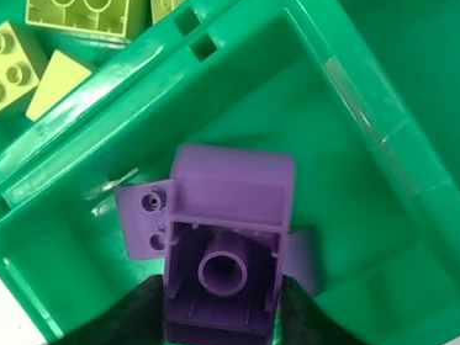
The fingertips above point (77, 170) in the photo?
No
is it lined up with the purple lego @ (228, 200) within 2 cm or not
No
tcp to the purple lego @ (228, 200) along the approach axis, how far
0.6 cm
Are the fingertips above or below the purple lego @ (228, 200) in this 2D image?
Below
